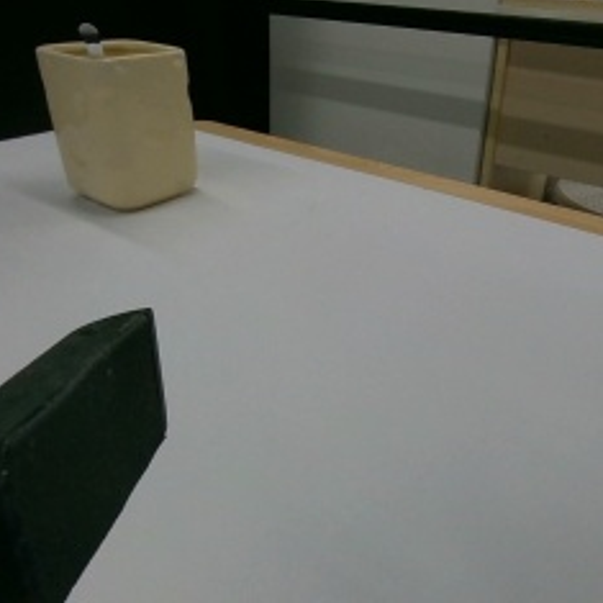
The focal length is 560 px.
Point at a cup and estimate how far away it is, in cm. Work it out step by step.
Pixel: (116, 93)
Edges: (55, 131), (192, 113)
Span in the image = sqrt((192 - 55)^2 + (131 - 113)^2) = 138 px
True span ≈ 10.0 cm
Distance from the camera = focal length * true span / span in the image = 560 * 10.0 / 138 = 40.6 cm
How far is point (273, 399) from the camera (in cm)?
24.5
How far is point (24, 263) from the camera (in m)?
0.345
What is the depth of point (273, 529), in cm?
18.8
